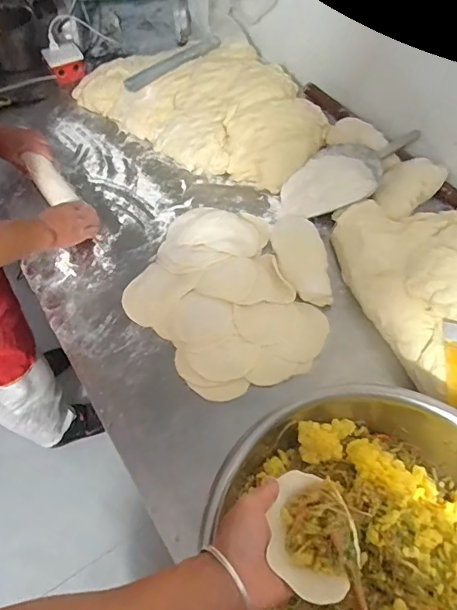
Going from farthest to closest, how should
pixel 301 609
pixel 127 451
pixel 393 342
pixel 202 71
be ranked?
pixel 202 71
pixel 393 342
pixel 127 451
pixel 301 609

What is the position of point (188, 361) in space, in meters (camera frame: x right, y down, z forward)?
(-0.064, 0.090, 0.756)

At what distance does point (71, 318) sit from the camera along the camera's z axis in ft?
2.68

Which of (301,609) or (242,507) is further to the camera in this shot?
(301,609)

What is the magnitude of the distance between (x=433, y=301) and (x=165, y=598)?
22.19 inches

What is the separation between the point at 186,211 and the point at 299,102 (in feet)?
1.23

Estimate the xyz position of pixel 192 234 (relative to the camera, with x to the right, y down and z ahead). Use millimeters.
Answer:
(-71, -137, 916)

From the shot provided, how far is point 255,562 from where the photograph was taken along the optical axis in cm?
38.9

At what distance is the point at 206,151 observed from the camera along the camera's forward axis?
1.01 metres

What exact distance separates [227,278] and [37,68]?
0.94m

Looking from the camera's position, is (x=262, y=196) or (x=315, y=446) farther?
(x=262, y=196)

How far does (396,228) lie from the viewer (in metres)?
0.81

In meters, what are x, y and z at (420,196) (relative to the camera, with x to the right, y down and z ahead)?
(0.380, -0.215, 0.936)

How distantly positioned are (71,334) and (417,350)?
0.56m

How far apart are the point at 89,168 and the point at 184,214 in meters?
0.26

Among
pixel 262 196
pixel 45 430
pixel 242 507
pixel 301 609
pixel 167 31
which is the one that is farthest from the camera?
pixel 167 31

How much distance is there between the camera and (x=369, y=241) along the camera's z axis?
80.6 cm

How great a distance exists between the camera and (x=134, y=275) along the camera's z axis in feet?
2.88

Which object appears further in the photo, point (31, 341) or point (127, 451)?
point (31, 341)

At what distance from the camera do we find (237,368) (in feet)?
2.46

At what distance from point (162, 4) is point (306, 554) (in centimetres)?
166.8

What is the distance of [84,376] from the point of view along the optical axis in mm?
758

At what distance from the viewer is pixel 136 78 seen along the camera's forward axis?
3.520ft
